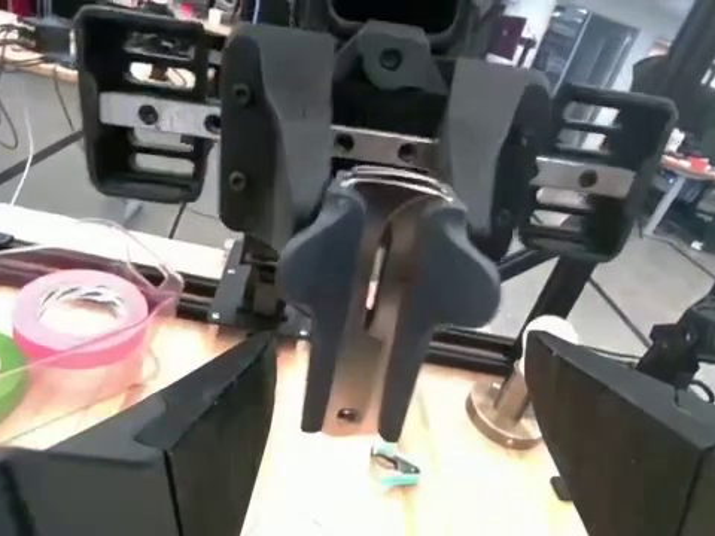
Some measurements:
<question>Depth reading at the surface at 212,380?</question>
<answer>3.1 inches</answer>
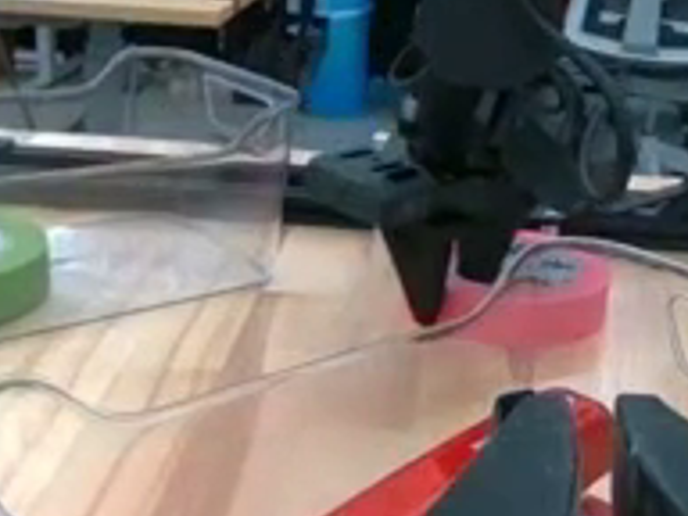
<question>Depth reading at the surface at 560,277?</question>
<answer>24.6 inches</answer>
